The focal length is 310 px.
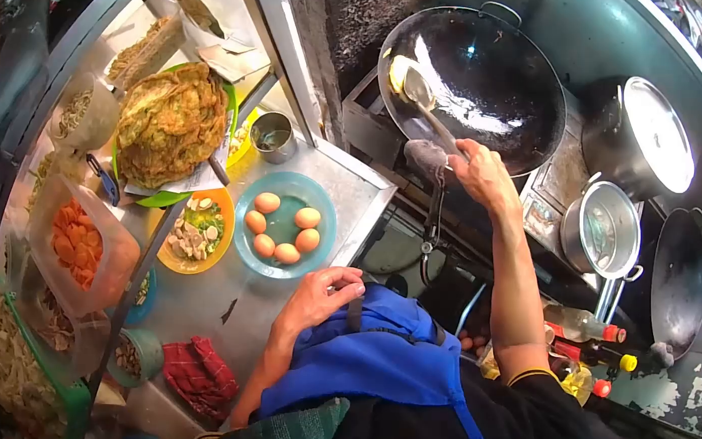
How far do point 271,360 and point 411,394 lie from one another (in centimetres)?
23.3

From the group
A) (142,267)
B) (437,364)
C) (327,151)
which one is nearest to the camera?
(437,364)

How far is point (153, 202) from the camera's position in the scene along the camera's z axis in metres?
0.350

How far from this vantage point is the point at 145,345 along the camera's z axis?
56.2cm

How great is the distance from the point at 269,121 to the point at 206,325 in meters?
0.483

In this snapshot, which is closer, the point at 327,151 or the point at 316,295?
the point at 316,295

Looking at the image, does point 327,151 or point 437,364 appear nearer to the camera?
point 437,364

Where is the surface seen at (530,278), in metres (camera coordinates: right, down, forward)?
(0.233, 0.078, 0.348)

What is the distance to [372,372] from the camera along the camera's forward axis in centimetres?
30.5

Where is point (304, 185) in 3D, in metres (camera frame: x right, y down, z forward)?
(-0.095, -0.070, 0.633)

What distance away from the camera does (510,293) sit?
0.355 m

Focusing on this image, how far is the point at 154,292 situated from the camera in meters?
0.603

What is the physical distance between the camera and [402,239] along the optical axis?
138.7 cm

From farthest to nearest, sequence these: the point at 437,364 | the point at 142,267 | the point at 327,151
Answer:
1. the point at 327,151
2. the point at 142,267
3. the point at 437,364

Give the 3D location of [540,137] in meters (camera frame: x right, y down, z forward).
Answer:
(0.467, -0.201, 0.642)

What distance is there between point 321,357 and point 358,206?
1.166 ft

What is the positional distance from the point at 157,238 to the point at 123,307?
12.9 cm

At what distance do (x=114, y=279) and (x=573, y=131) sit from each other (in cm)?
109.4

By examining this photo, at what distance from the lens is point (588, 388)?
1.376 ft

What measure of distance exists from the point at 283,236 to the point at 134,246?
12.81 inches

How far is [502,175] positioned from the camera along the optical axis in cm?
37.8

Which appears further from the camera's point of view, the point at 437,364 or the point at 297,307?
the point at 297,307

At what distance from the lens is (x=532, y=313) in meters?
0.339
